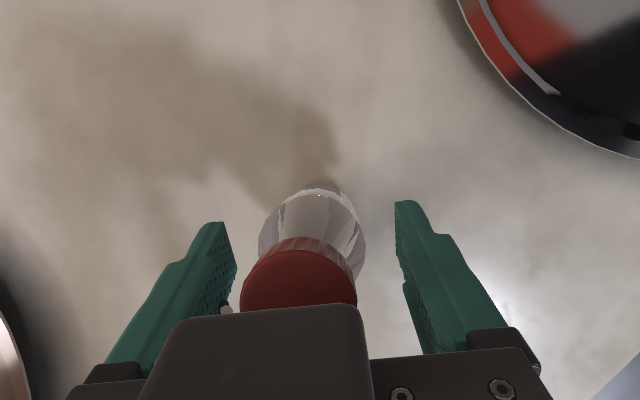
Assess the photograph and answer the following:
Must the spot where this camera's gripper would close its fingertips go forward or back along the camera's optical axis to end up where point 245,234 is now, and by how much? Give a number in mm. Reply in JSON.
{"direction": "forward", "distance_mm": 78}

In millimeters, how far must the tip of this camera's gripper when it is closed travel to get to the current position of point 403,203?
44

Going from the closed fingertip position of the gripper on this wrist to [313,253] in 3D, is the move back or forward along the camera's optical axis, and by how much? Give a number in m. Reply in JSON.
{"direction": "back", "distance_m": 0.069}

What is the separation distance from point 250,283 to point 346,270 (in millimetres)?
26

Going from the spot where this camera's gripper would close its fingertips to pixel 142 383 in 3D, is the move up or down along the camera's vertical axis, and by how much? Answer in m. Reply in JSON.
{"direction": "down", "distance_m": 0.021}

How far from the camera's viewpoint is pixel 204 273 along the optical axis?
121mm

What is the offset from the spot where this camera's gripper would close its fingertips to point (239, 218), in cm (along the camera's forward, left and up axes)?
(7.7, 5.2, 0.4)

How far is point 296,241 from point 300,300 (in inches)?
0.66

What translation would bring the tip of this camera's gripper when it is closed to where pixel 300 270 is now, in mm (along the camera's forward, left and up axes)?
(-69, 1, -1)

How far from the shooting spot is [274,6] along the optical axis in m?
0.216

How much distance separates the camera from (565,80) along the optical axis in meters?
0.212

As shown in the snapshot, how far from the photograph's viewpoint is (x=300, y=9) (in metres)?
0.216

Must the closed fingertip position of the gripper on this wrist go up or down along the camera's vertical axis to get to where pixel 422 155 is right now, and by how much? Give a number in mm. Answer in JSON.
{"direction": "up", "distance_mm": 47}

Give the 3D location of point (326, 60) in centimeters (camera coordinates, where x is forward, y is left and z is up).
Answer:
(21.9, -0.4, 9.1)

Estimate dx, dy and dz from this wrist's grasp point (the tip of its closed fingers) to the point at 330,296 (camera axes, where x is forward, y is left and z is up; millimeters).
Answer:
(-68, -7, -8)

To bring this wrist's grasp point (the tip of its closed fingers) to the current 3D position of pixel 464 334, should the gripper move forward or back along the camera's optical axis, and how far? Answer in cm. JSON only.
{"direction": "back", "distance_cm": 7.4}

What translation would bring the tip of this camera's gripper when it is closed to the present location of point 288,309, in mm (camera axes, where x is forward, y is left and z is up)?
(-103, 1, -1)

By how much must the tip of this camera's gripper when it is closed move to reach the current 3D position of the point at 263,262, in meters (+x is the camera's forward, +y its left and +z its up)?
(-0.068, 0.011, 0.001)

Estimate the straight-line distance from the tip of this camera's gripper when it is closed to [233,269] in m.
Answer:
0.040
